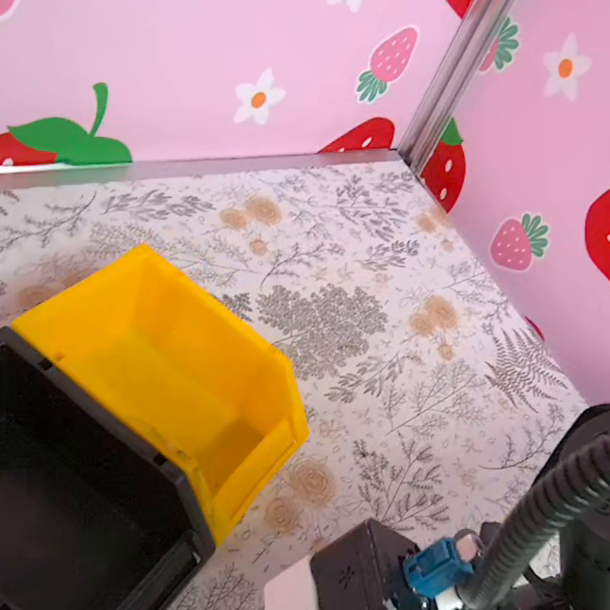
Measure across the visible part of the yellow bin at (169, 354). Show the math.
True span: about 18.2 cm
Edge pixels: (89, 278), (274, 475)
Span in the image = sqrt((274 - 89)^2 + (475 - 278)^2) = 270 px
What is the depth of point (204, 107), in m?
0.653
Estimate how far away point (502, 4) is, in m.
0.751
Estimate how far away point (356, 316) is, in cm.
65.3
